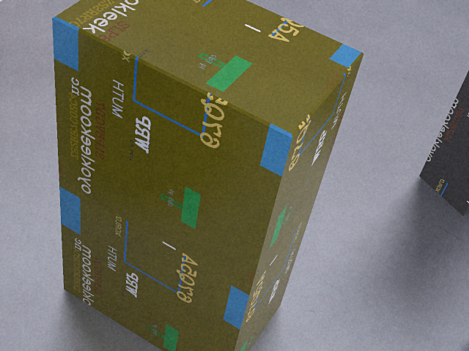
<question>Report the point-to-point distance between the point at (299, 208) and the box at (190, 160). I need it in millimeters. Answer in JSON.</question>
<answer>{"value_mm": 60}</answer>
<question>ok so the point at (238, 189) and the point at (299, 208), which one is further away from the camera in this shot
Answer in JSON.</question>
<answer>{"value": "point at (299, 208)"}</answer>
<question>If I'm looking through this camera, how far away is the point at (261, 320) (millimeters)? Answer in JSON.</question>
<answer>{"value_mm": 351}</answer>
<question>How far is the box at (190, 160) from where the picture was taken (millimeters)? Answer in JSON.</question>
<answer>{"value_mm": 260}</answer>
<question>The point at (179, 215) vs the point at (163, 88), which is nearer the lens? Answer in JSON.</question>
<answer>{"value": "point at (163, 88)"}</answer>
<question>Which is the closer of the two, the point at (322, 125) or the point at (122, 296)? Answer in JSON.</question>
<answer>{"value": "point at (322, 125)"}</answer>
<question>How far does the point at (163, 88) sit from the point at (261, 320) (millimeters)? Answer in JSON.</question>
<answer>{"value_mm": 149}</answer>
